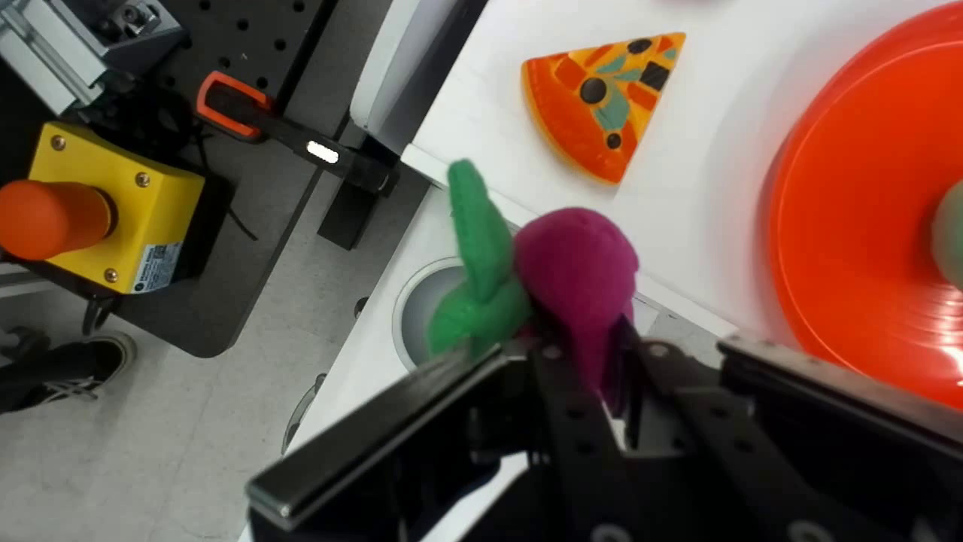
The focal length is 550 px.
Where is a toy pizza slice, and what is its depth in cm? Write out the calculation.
Position in the image: (593, 87)
Edge pixels: (535, 58), (652, 111)
Apparent span = √((652 - 535)² + (111 - 58)²) = 128 px
Actual span ≈ 5.5 cm
Distance = focal length · actual span / apparent span = 550 · 5.5 / 128 = 23.6 cm
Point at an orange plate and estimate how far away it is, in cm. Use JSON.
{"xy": [870, 160], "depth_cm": 23.6}
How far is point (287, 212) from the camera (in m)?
0.36
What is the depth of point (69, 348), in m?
0.96
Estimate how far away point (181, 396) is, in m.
1.13
